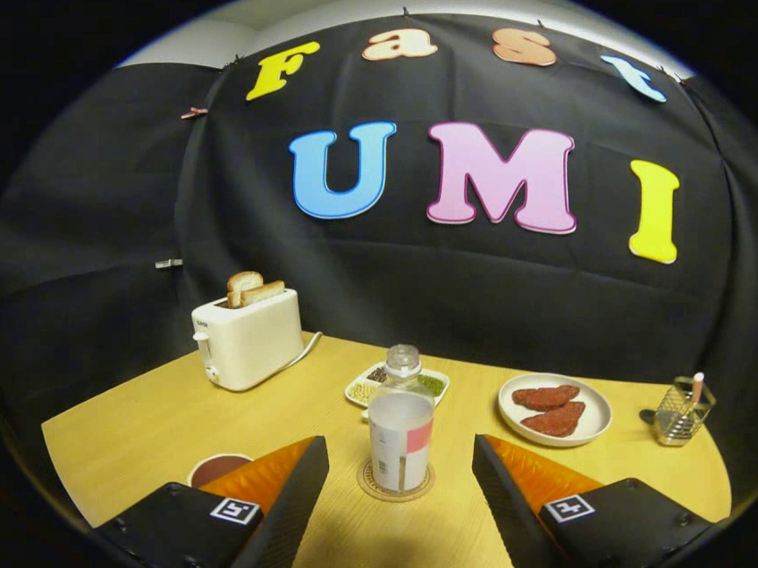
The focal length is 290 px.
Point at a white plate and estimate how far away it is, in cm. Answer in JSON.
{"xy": [592, 418], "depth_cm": 37.7}
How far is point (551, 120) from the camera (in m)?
0.475
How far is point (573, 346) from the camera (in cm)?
63.5
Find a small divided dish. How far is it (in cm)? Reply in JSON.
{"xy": [362, 386], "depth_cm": 49.6}
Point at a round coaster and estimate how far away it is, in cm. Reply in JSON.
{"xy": [398, 496], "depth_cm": 25.9}
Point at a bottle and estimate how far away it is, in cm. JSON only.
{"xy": [400, 427], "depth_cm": 22.5}
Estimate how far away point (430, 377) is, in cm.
52.7
